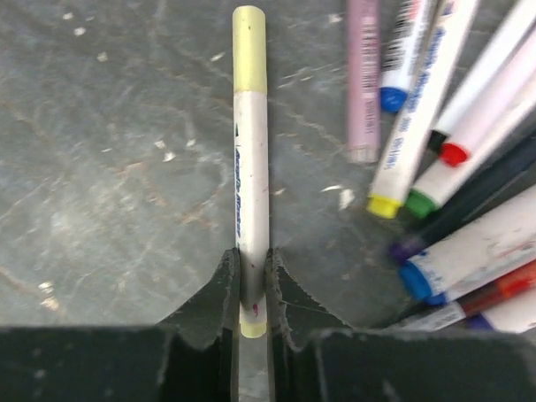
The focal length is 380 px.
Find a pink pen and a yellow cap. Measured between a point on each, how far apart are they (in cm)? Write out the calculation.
Pink pen: pixel (363, 43), depth ≈ 13.8 cm
Yellow cap: pixel (248, 44), depth ≈ 13.6 cm
Gap in the image plane ≈ 4.2 cm
Depth gap = 13.8 − 13.6 = 0.2 cm
Straight-line distance = √(gap in the image plane² + depth gap²) = √(4.2² + 0.2²) = 4.2 cm
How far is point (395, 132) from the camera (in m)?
0.144
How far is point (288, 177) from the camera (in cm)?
15.2
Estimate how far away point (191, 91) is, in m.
0.151
